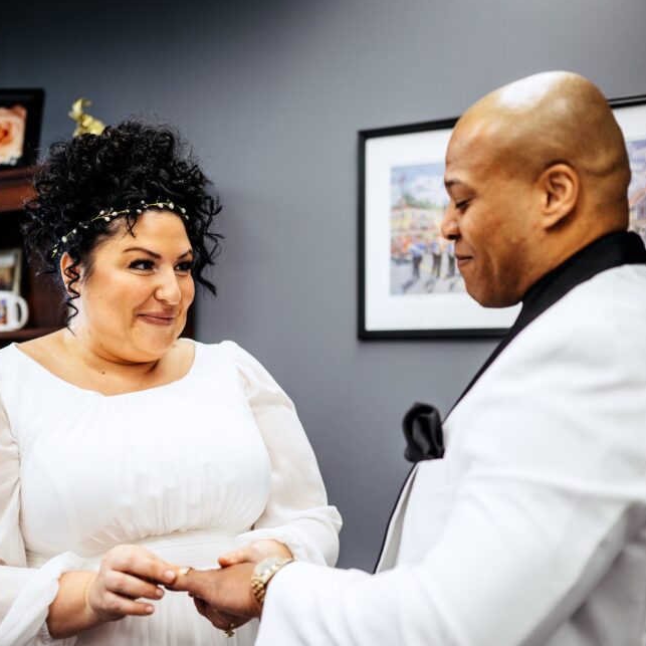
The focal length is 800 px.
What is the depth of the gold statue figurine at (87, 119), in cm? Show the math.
Edges: (81, 98), (81, 135)
True size ≈ 11.3 cm
Size in the image = 135 − 98 = 37 px
Depth = focal length × true size ÷ size in the image = 800 × 11.3 ÷ 37 = 244.3 cm
